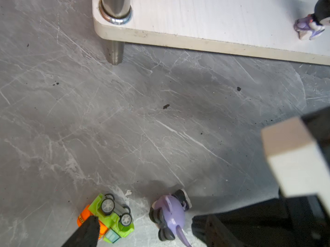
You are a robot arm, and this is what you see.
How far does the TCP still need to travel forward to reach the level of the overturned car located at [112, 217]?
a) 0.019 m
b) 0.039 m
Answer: b)
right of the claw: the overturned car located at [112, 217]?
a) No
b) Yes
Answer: a)
